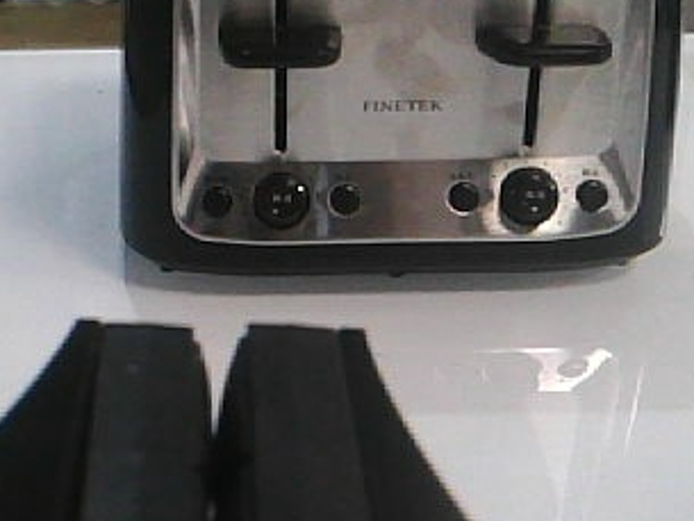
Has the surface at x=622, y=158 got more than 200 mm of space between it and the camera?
yes

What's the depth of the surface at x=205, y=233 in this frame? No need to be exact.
520 mm

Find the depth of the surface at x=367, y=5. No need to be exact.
487 mm

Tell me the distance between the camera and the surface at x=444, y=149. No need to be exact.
524 mm

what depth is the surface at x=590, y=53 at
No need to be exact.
488 mm

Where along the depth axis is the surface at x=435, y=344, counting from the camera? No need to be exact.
504 mm

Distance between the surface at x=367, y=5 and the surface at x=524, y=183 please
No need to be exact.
112 mm

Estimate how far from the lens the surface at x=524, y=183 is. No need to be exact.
528 mm

